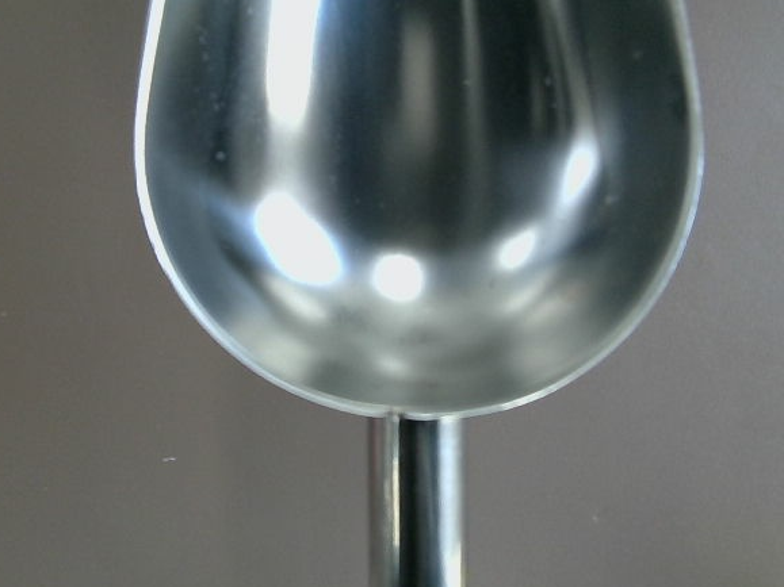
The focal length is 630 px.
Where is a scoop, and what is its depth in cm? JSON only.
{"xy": [419, 188], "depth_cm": 13.5}
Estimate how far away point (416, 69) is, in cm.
13.6
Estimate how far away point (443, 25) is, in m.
0.135
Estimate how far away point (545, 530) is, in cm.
28.6
